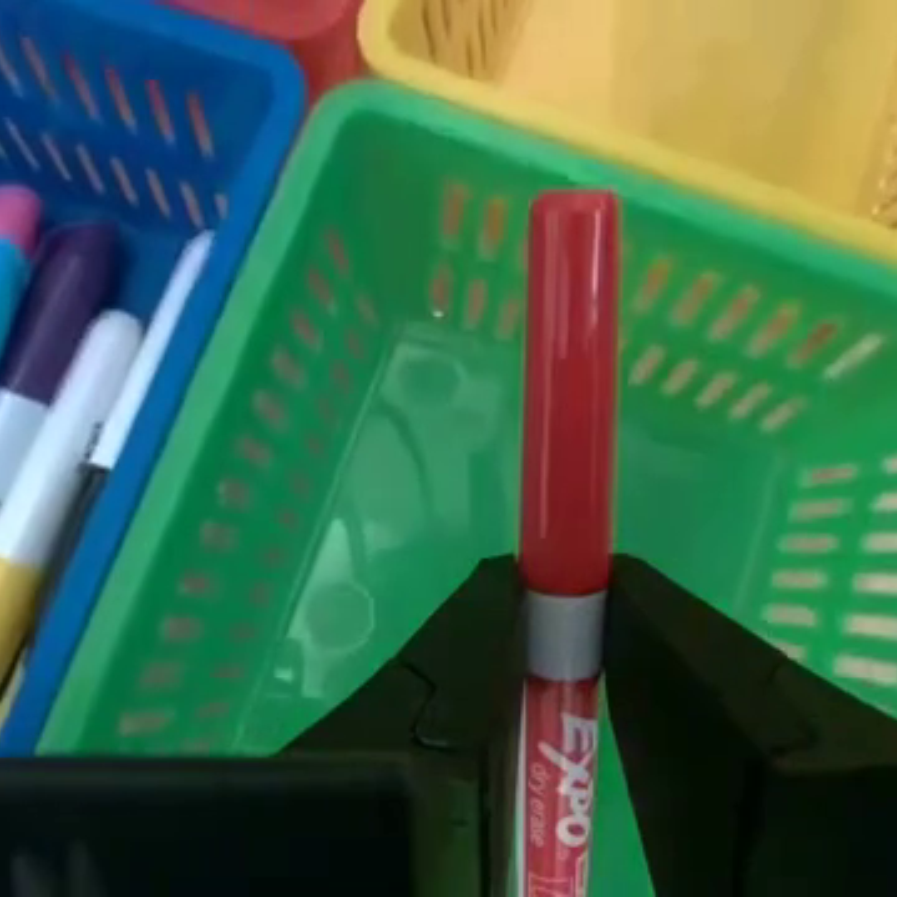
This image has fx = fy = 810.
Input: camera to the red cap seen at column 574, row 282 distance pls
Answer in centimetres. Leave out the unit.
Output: 8.9
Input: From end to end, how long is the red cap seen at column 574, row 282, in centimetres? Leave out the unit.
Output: 4.6
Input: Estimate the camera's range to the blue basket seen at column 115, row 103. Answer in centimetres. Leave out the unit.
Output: 13.4
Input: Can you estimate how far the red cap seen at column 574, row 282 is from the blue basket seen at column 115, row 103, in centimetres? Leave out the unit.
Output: 9.4
